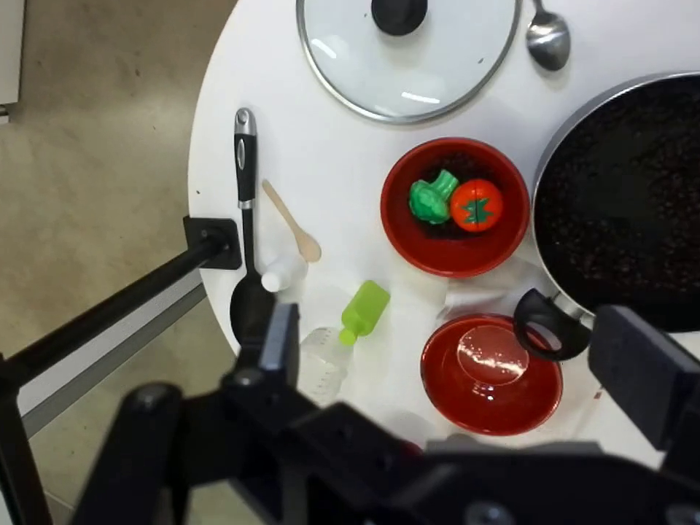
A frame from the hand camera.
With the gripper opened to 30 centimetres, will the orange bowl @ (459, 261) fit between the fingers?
Yes
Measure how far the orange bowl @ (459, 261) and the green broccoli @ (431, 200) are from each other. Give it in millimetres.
About 82 millimetres
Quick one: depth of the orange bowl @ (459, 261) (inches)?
About 24.9 inches
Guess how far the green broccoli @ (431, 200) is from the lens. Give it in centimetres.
About 61.1 centimetres
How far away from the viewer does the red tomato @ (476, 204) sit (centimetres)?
About 58.6 centimetres
